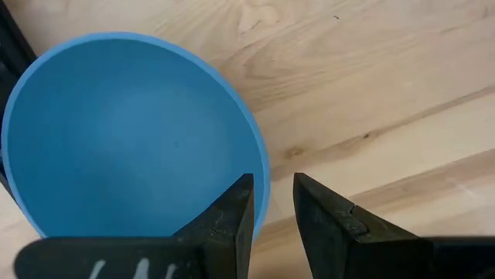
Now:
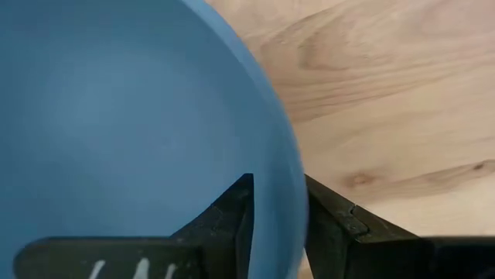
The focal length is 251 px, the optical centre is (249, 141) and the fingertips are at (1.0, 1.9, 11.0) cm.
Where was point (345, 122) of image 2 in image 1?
[278, 113]
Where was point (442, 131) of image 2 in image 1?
[340, 114]
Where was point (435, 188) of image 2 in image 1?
[345, 153]
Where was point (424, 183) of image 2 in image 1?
[336, 150]
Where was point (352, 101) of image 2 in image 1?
[281, 98]
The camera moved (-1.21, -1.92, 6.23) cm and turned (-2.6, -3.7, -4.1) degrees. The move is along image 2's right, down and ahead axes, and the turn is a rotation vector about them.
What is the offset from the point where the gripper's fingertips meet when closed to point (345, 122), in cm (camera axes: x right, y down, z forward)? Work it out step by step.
Match in image 1: (278, 113)
Lens distortion: small
With the camera's turn undone = (278, 113) rotated by (2.6, 3.7, 4.1) degrees = (297, 104)
Disparity in x = 297 - 345 = -48 px
Pixels from centre = 297 - 249 = 48 px
Depth = (focal length · move right - pixels from centre · move ahead) / disparity = (251 · (-1.21) - 48 · 6.23) / (-48) = (-303.71 - 299.04) / (-48) = -602.75 / (-48) = 12.6 cm
Right of the camera = (x - centre x) · depth / focal length = (345 - 249) · 12.6 / 251 = 4.8 cm
Down from the camera = (y - centre y) · depth / focal length = (122 - 141) · 12.6 / 251 = -1.0 cm
Offset = (right, down, depth) - fingertips = (4.8, -1.0, 12.6) - (1.0, 1.9, 11.0) = (3.8, -2.9, 1.6) cm
Is that point where the fingertips would close? no
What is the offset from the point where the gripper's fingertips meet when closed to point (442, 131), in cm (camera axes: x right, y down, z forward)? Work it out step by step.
Match in image 1: (340, 114)
Lens distortion: small
With the camera's turn undone = (340, 114) rotated by (2.6, 3.7, 4.1) degrees = (362, 109)
Disparity in x = 362 - 442 = -80 px
Pixels from centre = 362 - 249 = 113 px
Depth = (focal length · move right - pixels from centre · move ahead) / disparity = (251 · (-1.21) - 113 · 6.23) / (-80) = (-303.71 - 703.99) / (-80) = -1007.7 / (-80) = 12.6 cm
Right of the camera = (x - centre x) · depth / focal length = (442 - 249) · 12.6 / 251 = 9.7 cm
Down from the camera = (y - centre y) · depth / focal length = (131 - 141) · 12.6 / 251 = -0.5 cm
Offset = (right, down, depth) - fingertips = (9.7, -0.5, 12.6) - (1.0, 1.9, 11.0) = (8.7, -2.4, 1.6) cm
Is that point where the fingertips would close? no
